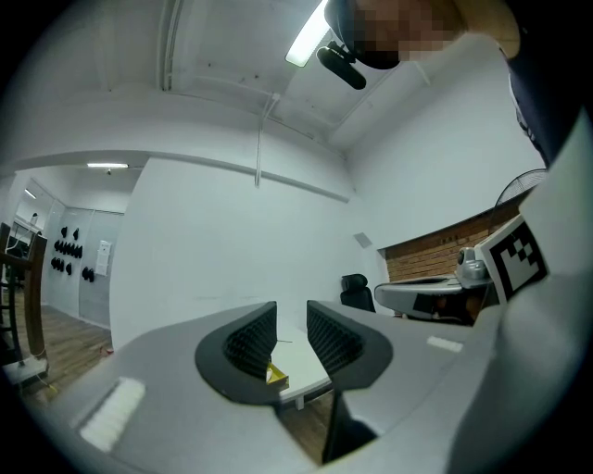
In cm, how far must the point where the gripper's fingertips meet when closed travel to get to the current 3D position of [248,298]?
91.3

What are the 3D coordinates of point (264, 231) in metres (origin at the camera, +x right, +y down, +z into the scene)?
(-0.233, -0.037, 1.076)

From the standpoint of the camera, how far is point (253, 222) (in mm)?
1047

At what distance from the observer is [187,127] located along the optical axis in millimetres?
882

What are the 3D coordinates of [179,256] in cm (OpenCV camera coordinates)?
(-71.4, 12.7, 72.1)

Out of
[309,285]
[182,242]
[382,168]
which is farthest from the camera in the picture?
[382,168]

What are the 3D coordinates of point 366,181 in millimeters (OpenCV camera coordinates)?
(998, -760, 1740)

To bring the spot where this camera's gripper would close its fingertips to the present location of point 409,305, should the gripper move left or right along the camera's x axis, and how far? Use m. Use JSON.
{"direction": "right", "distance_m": 0.107}

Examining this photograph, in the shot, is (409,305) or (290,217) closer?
(409,305)

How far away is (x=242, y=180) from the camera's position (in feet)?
3.56

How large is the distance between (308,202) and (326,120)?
127.7cm

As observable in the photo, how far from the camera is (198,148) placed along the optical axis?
35.40 inches

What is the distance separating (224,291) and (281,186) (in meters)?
1.01

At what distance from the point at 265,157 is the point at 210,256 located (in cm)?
100.3

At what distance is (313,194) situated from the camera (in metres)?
1.48

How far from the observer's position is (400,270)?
1398mm

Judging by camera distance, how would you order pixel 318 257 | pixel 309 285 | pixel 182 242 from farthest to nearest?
1. pixel 318 257
2. pixel 309 285
3. pixel 182 242

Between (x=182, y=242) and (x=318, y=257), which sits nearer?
(x=182, y=242)

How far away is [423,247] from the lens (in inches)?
47.08

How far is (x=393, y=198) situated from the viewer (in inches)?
56.04

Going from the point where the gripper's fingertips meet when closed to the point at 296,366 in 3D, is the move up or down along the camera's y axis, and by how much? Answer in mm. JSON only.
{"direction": "down", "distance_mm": 514}

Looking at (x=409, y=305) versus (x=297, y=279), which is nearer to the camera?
(x=409, y=305)

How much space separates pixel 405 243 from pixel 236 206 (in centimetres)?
180.3

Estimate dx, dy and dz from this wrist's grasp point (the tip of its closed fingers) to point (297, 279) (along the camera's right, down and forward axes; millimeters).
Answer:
(21, 296, 1006)

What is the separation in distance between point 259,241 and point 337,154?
185.7 cm

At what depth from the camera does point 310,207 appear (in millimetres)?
1406

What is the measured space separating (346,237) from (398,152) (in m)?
1.29
